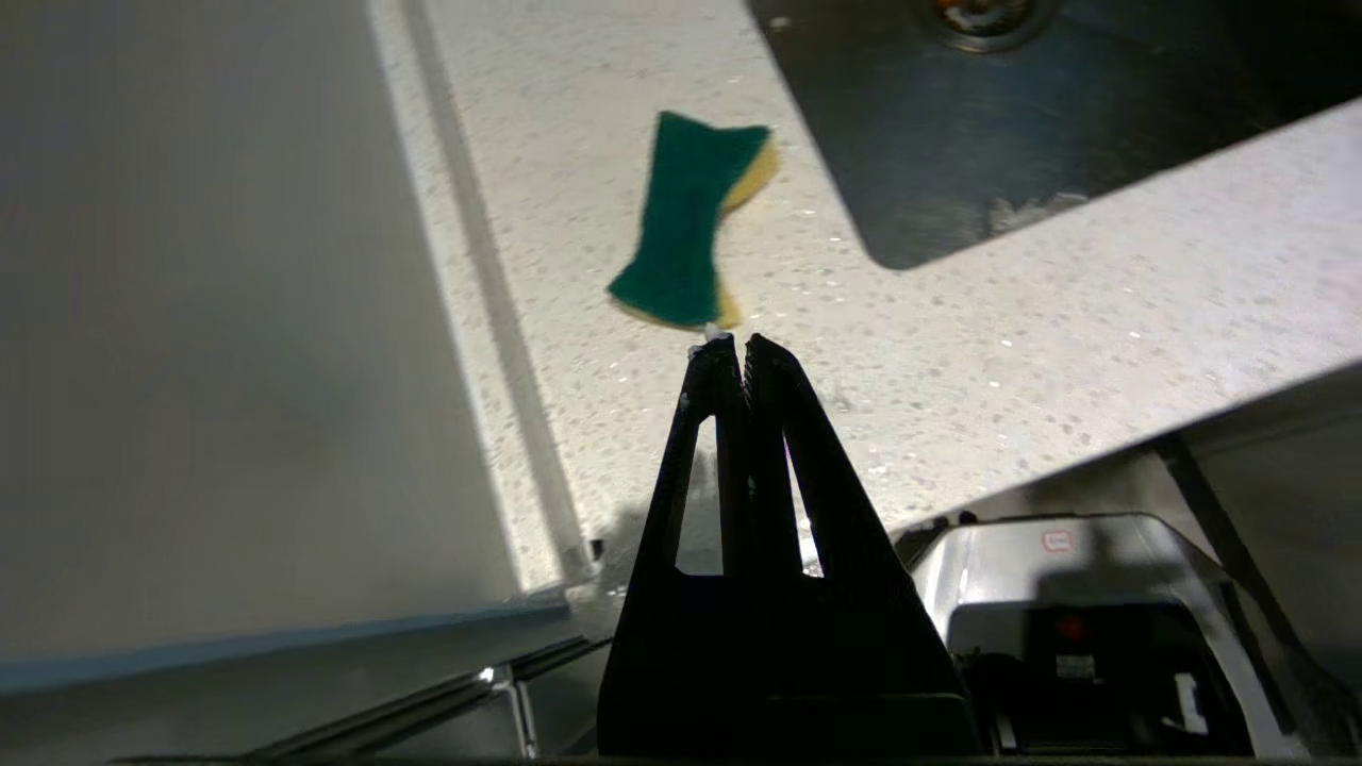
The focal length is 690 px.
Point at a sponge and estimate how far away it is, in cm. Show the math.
Position in the image: (711, 161)
Edge pixels: (669, 324), (715, 129)
Size in pixels = √((715 - 669)² + (324 - 129)²) = 200 px
Physical size ≈ 8.8 cm
Depth = focal length × physical size / size in pixels = 690 × 8.8 / 200 = 30.4 cm
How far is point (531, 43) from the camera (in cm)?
34.1
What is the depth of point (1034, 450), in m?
0.266
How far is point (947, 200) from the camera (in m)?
0.540
